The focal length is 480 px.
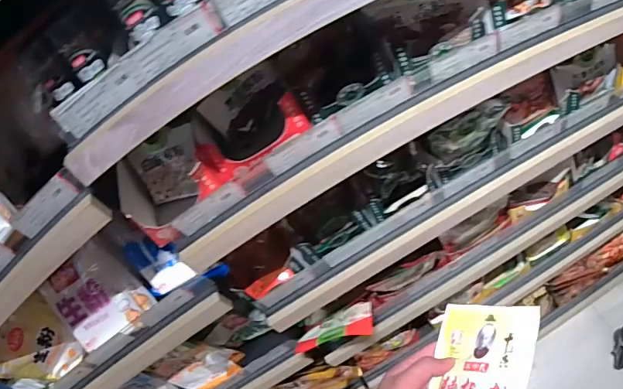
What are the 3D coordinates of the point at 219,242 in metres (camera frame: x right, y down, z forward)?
(-0.118, 0.057, 0.589)

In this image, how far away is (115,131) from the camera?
0.423 m

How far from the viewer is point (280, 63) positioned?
24.16 inches

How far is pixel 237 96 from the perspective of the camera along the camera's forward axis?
0.590 m

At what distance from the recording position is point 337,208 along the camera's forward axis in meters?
0.731

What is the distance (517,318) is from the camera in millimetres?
394

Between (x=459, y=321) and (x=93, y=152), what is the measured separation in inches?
15.58

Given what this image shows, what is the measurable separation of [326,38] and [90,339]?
560 millimetres

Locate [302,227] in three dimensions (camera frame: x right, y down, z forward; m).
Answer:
(-0.014, 0.051, 0.742)

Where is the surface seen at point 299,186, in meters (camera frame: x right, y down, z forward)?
(-0.015, -0.009, 0.579)

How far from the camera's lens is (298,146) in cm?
56.1

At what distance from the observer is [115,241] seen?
2.123 ft

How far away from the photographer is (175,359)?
771mm

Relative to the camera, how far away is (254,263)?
737mm
